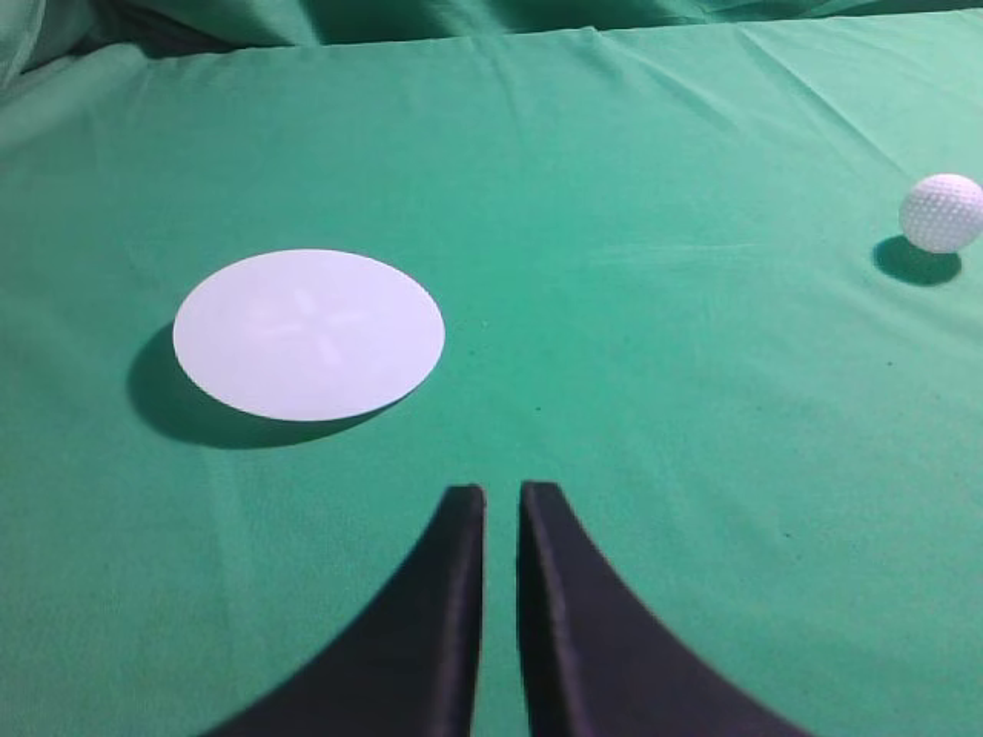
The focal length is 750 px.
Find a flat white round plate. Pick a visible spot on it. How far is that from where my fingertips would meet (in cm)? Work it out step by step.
Where the fingertips would meet: pixel (506, 542), depth ≈ 12.0 cm
Flat white round plate: pixel (307, 333), depth ≈ 34.0 cm
Forward = object depth − fingertip depth = 34.0 − 12.0 = 22.0 cm
Right of the fingertips ≈ -8.5 cm
Down from the fingertips ≈ -3.6 cm
Distance = √(forward² + right² + down²) = √(22.0² + (-8.5)² + (-3.6)²) = 23.9 cm
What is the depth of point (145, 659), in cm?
23.1
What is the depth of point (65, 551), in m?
0.260
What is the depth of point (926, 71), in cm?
59.5
